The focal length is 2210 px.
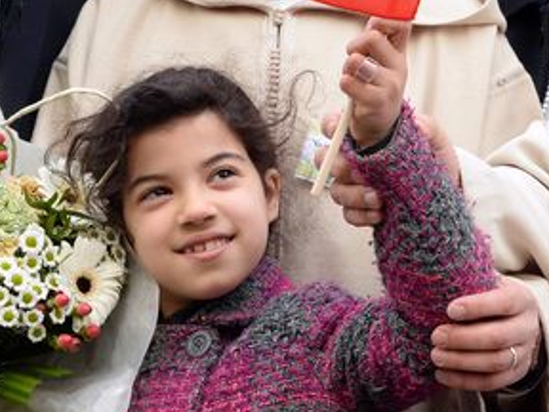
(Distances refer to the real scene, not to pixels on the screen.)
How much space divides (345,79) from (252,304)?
0.62 metres

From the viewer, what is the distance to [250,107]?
14.5 ft

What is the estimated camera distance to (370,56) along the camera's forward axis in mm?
3873

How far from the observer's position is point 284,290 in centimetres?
431

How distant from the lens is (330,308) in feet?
13.8

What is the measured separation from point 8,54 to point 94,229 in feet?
2.32

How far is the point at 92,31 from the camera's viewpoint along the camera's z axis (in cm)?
485

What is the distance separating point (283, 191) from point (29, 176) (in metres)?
0.56

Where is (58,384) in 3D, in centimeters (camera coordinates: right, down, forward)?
(-41, 34, 421)

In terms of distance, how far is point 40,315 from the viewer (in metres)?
4.05

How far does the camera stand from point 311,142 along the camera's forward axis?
449cm

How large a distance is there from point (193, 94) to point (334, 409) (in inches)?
27.5

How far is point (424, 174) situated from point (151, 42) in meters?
1.08

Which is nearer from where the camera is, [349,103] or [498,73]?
[349,103]

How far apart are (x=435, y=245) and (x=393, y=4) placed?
0.43m

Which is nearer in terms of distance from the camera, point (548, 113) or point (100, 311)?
point (100, 311)

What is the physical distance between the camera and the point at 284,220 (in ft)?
15.0

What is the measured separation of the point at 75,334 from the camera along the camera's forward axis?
13.6 ft

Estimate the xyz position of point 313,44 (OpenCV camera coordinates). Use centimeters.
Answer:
(8, -34, 471)

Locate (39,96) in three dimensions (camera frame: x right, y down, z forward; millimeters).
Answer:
(-517, -241, 4883)
